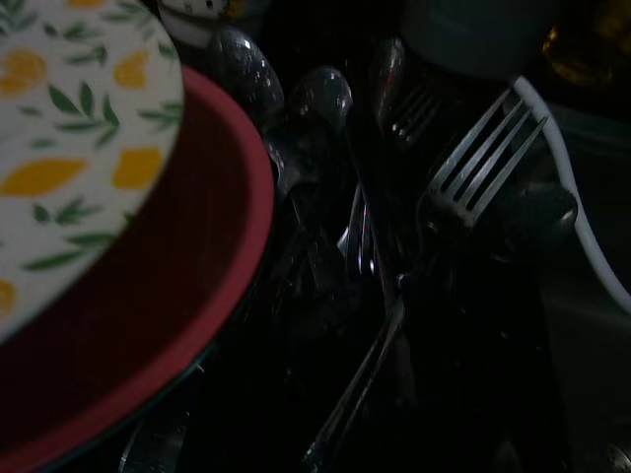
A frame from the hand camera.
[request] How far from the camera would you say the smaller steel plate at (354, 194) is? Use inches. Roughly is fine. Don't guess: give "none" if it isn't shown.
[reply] none
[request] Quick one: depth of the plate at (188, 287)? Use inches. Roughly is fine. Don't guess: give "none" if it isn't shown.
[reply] 6 in
